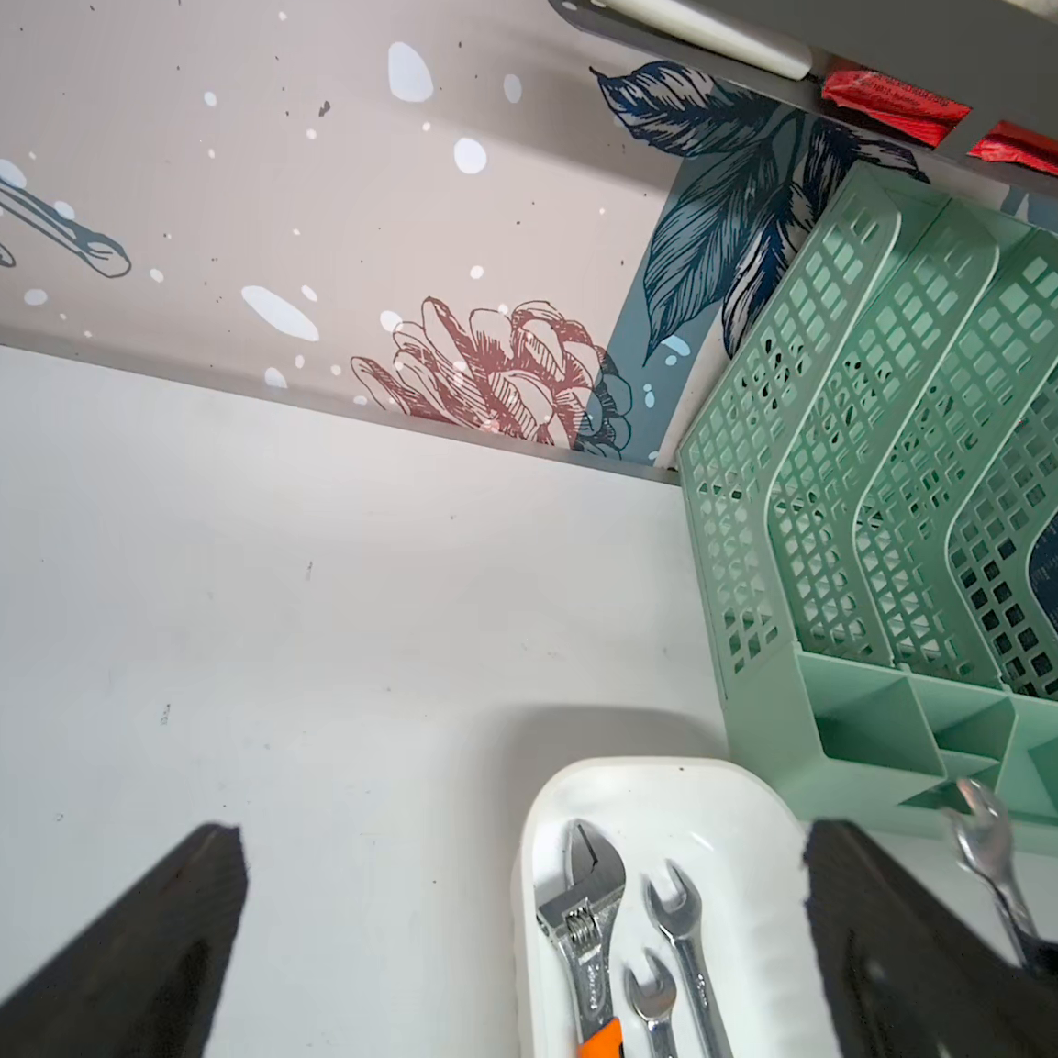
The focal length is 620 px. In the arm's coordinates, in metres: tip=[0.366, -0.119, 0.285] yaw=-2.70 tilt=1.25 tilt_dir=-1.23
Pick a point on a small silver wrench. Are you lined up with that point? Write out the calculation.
Small silver wrench: at (675, 922)
Going straight down, the gripper lands at: (360, 1037)
Offset right in the picture ≈ 0.167 m
Offset up in the picture ≈ 0.049 m
Picture right, in the arm's axes = (cos(yaw), sin(yaw)) = (cos(-2.70), sin(-2.70)) = (-0.904, -0.427)
Picture up, in the arm's axes = (-sin(yaw), cos(yaw)) = (0.427, -0.904)
Move = offset right × picture right + offset up × picture up = 0.167 × (-0.904, -0.427) + 0.049 × (0.427, -0.904) = (-0.130, -0.116) m
Target = tip + move = (0.366, -0.119) + (-0.130, -0.116) = (0.236, -0.235) m
Distance to move = √((-0.130)² + (-0.116)²) = 0.174 m
Lined up (within 0.02 m)? 0.174 ≥ 0.02, so no
